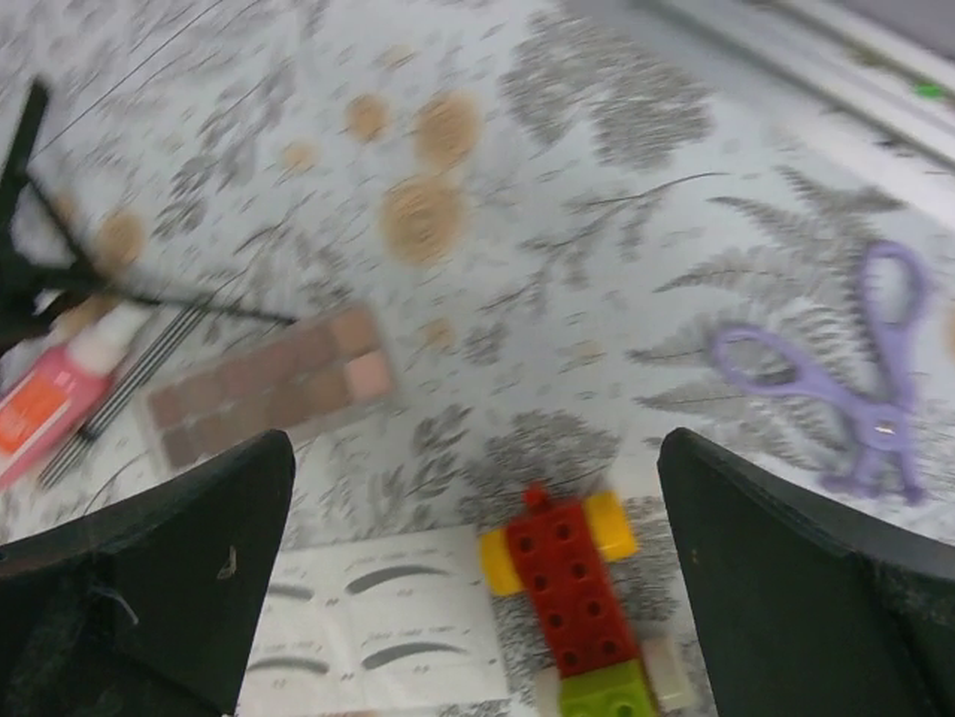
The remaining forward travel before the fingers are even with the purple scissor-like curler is 65 millimeters.
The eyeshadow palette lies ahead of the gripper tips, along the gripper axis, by 104 millimeters.
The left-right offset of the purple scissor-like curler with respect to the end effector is 159 millimeters right.
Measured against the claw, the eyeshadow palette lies left.
